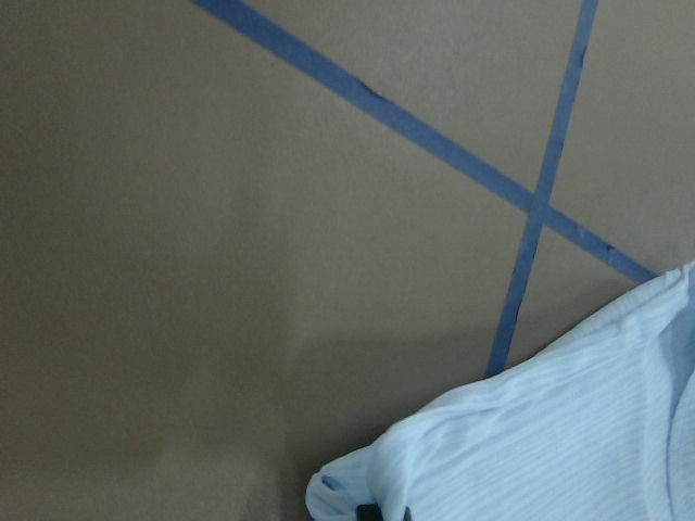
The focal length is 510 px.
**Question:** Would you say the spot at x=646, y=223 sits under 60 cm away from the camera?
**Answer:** Yep.

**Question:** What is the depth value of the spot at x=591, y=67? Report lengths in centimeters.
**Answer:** 24.8 cm.

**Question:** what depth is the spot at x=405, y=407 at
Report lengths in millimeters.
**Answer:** 192 mm.

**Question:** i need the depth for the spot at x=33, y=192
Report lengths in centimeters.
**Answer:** 13.9 cm.

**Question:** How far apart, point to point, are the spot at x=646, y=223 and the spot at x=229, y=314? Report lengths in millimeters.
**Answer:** 222 mm.

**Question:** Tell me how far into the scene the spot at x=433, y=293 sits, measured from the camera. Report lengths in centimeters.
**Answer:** 19.9 cm.

